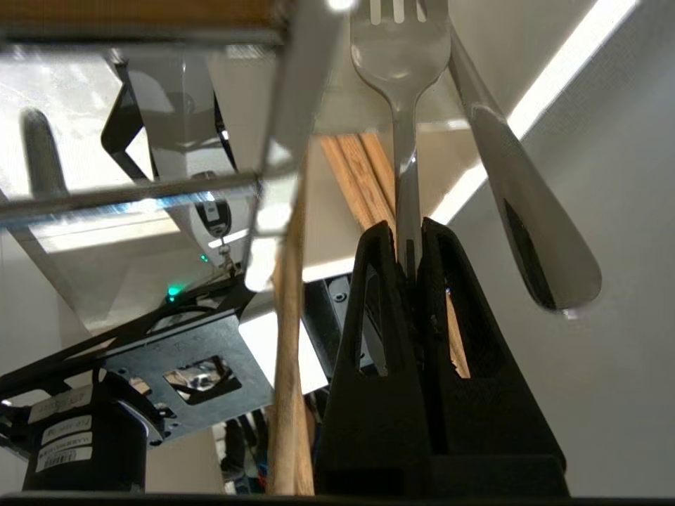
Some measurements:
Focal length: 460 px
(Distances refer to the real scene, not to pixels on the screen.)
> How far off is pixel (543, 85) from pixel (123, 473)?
41.2 centimetres
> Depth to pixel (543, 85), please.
12.2 centimetres
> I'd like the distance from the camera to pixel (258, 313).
39.9 centimetres
